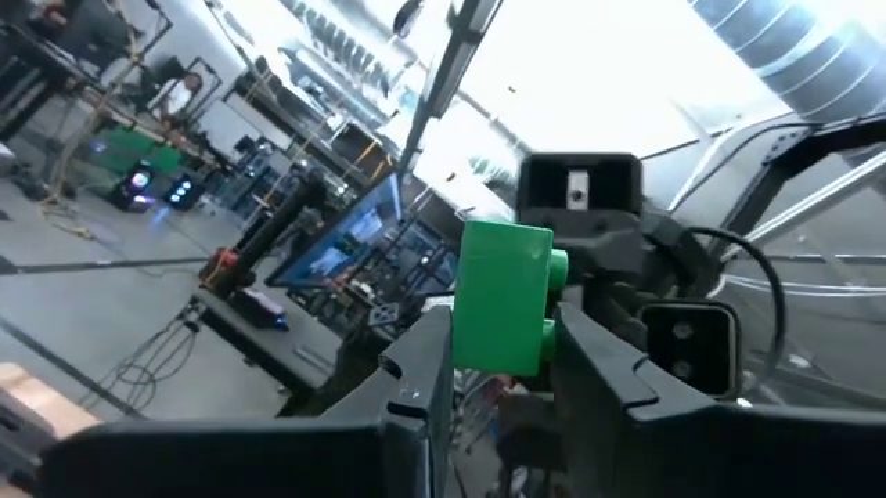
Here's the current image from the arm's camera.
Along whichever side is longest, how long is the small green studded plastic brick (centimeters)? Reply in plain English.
It's about 3 centimeters long.
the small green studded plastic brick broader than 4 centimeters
no
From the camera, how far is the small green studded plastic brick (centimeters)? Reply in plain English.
Estimated at 10 centimeters.
